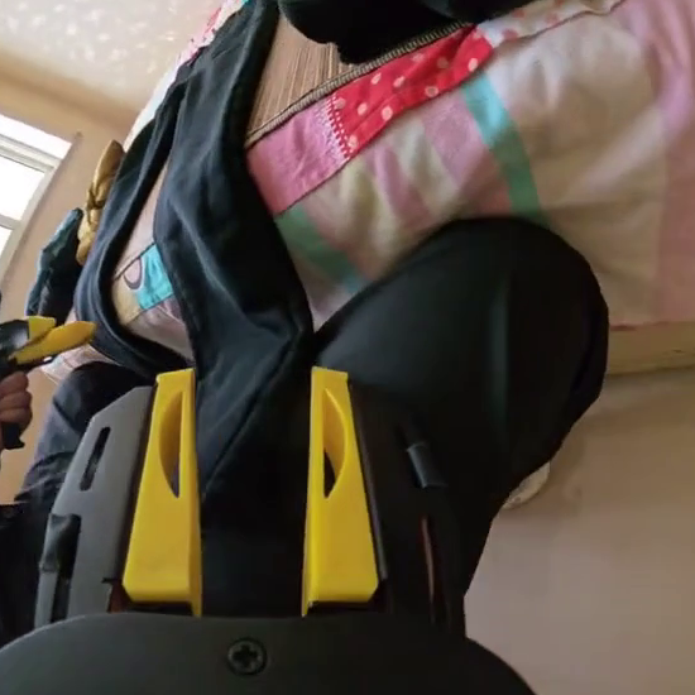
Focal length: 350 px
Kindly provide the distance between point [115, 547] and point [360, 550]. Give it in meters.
0.05 metres

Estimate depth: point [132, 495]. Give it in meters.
0.06 metres

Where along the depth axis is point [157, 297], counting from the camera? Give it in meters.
0.34 metres

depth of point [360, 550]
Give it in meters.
0.07 metres

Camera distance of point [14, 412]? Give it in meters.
0.26 metres

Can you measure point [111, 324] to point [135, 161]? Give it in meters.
0.35 metres

